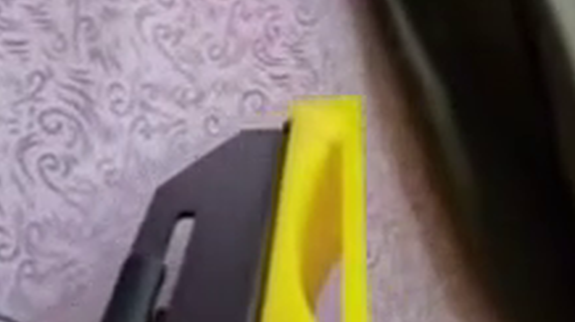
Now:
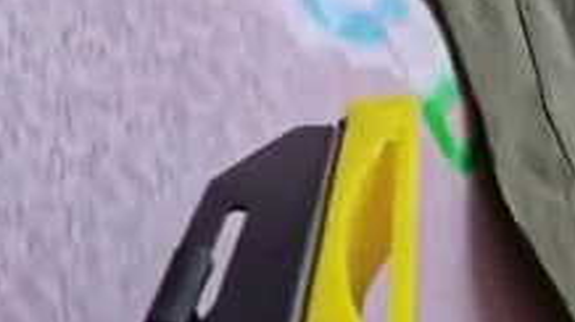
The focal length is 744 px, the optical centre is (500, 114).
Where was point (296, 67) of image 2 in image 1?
out of view
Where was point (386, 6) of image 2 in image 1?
out of view
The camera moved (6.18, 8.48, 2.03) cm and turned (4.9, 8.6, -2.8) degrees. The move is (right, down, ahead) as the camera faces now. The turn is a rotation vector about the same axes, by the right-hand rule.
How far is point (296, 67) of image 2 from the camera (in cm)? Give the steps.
Match in image 1: out of view, so can't triangulate
Estimated depth ≈ 23.2 cm
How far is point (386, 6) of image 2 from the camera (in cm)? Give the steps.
Match in image 1: out of view, so can't triangulate
Estimated depth ≈ 27.0 cm
